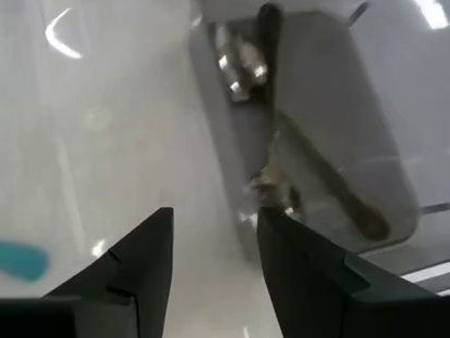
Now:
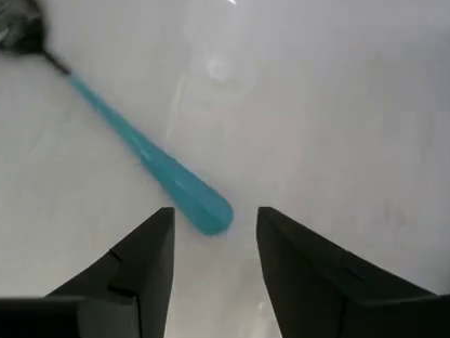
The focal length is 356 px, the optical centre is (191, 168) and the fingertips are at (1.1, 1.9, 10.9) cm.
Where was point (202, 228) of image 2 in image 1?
[25, 278]
